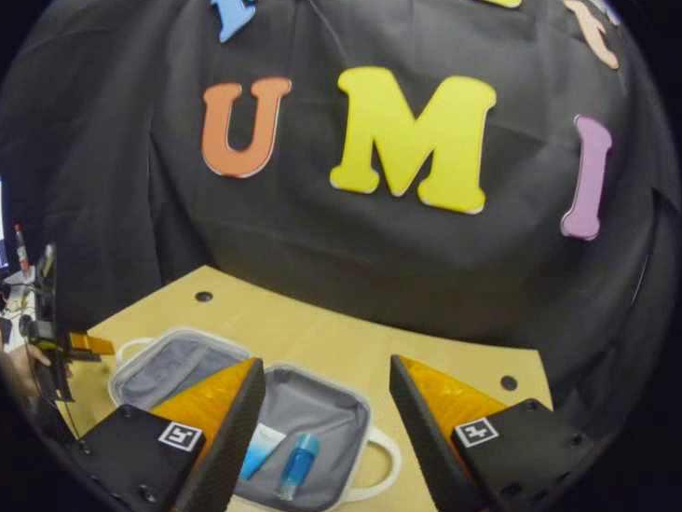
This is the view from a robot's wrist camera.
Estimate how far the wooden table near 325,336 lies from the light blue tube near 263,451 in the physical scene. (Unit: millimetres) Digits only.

360

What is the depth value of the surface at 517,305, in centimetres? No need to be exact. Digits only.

61

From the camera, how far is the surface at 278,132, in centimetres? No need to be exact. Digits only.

67

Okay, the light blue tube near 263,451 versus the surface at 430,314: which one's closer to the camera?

light blue tube near 263,451

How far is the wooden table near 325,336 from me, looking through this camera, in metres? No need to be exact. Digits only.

0.68

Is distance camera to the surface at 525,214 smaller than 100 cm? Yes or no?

Yes

